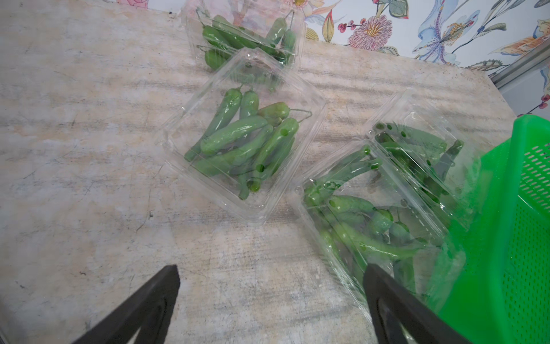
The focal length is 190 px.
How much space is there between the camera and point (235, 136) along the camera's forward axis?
0.219m

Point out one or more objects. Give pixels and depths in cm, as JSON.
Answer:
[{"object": "small green peppers", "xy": [232, 140], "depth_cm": 21.8}]

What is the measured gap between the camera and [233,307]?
0.635 ft

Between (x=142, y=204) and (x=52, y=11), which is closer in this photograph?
(x=142, y=204)

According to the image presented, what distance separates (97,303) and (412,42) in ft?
2.170

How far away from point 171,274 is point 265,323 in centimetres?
15.1

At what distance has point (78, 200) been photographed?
198 millimetres

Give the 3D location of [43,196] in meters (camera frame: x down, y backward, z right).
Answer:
(0.027, -0.192, -0.229)

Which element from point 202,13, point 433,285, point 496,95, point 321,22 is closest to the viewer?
point 433,285

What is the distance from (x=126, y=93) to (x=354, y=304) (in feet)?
1.241

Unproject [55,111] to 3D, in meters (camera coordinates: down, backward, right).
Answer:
(-0.061, -0.226, -0.255)

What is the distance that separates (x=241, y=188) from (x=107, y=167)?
15.3 centimetres

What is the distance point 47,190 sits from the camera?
0.195 meters

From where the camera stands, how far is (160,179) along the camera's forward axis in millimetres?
225

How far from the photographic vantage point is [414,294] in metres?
0.194

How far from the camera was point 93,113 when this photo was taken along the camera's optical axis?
23.6cm

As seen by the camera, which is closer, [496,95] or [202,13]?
[202,13]

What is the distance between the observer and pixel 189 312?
184mm
